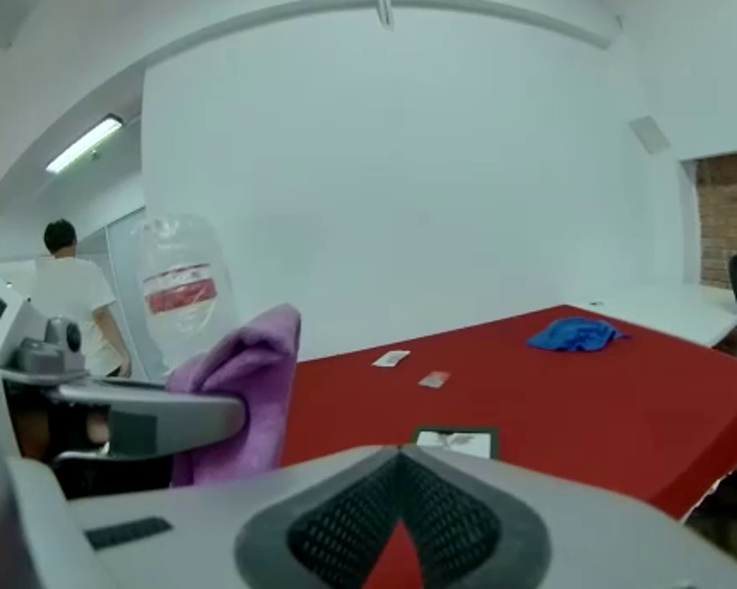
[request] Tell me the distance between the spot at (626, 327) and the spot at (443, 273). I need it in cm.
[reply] 67.6 centimeters
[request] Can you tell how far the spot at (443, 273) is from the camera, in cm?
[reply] 94.5 centimeters
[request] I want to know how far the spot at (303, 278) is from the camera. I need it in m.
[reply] 0.935 meters
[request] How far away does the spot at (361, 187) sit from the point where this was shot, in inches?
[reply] 35.7 inches
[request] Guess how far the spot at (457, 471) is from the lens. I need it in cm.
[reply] 7.4 centimeters
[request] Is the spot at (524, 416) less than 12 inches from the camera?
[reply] no
